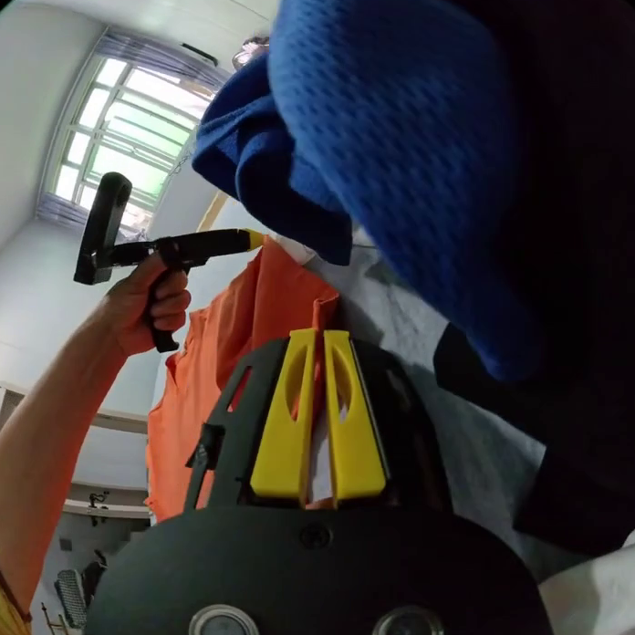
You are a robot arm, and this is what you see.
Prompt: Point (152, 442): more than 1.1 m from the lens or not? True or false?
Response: False.

